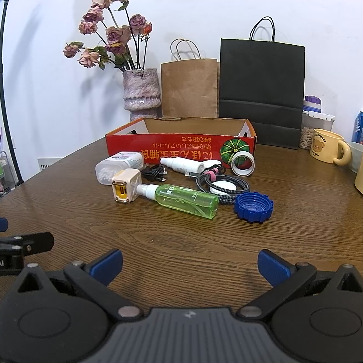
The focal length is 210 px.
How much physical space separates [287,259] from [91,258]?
0.23 metres

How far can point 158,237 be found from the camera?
0.24 m

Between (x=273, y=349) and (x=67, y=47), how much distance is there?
2.981ft

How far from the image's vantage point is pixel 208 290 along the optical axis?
173mm

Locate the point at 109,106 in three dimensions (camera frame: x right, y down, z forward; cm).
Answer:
(-32.4, -34.1, 84.8)

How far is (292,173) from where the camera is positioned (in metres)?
0.40

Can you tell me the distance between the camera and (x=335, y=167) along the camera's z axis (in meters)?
0.44

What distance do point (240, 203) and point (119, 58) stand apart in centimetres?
66.0

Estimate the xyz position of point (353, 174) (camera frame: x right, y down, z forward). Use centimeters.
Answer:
(45.1, -3.4, 40.8)

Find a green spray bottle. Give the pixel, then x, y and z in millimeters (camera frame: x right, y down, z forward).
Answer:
(187, 201), at (8, 25, 271)

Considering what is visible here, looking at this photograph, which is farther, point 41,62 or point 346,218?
point 41,62

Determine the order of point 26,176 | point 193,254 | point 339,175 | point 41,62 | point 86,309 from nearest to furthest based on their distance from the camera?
point 86,309 → point 193,254 → point 339,175 → point 41,62 → point 26,176

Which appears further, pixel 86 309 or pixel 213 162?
pixel 213 162

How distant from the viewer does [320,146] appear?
1.531ft

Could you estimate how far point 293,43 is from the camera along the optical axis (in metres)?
0.51

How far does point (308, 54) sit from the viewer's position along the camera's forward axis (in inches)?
20.06

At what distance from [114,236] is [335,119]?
2.530 feet

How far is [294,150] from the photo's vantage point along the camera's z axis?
546mm
